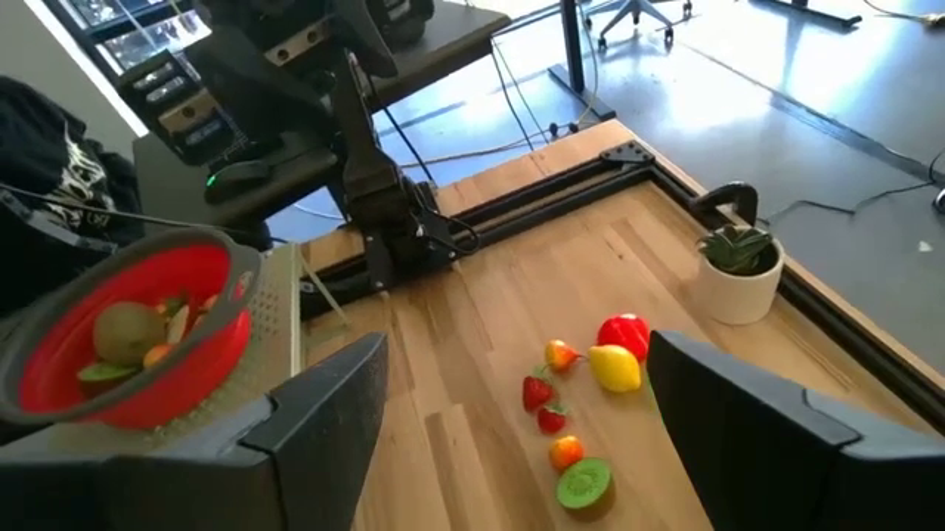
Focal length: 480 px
To set a cup at the far right of the pair in the image, next to which object should it go, the strawberry at pixel [552, 418] or the small potted plant at pixel [743, 255]? Return JSON. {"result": "the small potted plant"}
Which of the gripper's sides, left or right, faces away from the fruit at pixel [614, 366] from the wrist camera's view? Return JSON. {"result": "left"}
Which way should the small potted plant at pixel [743, 255] slide to get closer to the centre of the photo, right or left? Return JSON. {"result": "left"}
If you crop this photo a little at a time from the bottom edge, which of the small potted plant at pixel [743, 255] or the strawberry at pixel [552, 418] gets cut off first? Return JSON. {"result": "the strawberry"}
Seen from the wrist camera, should the robot steer its gripper left or right to approach the strawberry at pixel [552, 418]? Return JSON. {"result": "right"}
